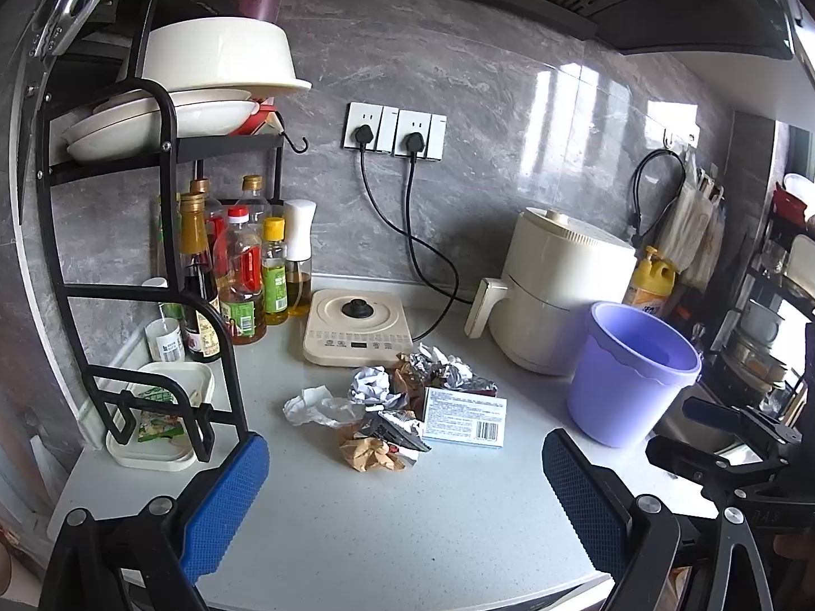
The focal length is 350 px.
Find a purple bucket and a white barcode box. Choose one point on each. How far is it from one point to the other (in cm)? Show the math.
Purple bucket: pixel (634, 366), depth ≈ 35.6 cm
White barcode box: pixel (455, 417), depth ≈ 41.8 cm
Difference in the image plane ≈ 22.7 cm
Depth difference = 41.8 − 35.6 = 6.2 cm
Total distance = √(difference in the image plane² + depth difference²) = √(22.7² + 6.2²) = 23.5 cm
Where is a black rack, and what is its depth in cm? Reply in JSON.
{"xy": [124, 399], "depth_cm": 28.3}
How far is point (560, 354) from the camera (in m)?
0.544
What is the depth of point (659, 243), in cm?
67.1
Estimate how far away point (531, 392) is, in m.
0.535
